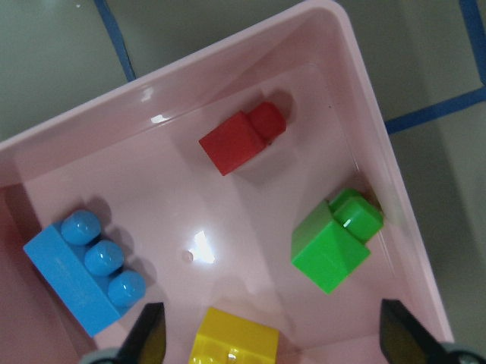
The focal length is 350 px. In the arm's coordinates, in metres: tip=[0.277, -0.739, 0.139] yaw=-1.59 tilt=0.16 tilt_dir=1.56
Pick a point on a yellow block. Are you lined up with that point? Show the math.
Yellow block: pixel (228, 339)
Going straight down, the gripper lands at: (285, 233)
Gap right in the picture: about -0.044 m
Gap up in the picture: about -0.078 m
Picture right, in the arm's axes = (cos(yaw), sin(yaw)) = (cos(-1.59), sin(-1.59)) = (-0.019, -1.000)
Picture up, in the arm's axes = (-sin(yaw), cos(yaw)) = (1.000, -0.019)
Move = gap right * picture right + gap up * picture up = -0.044 * (-0.019, -1.000) + (-0.078) * (1.000, -0.019) = (-0.077, 0.045) m
Target = tip + move = (0.277, -0.739) + (-0.077, 0.045) = (0.200, -0.694) m
Distance to move = sqrt((-0.077)^2 + 0.045^2) = 0.089 m
Lined up (within 0.02 m)? 0.089 >= 0.02, so no
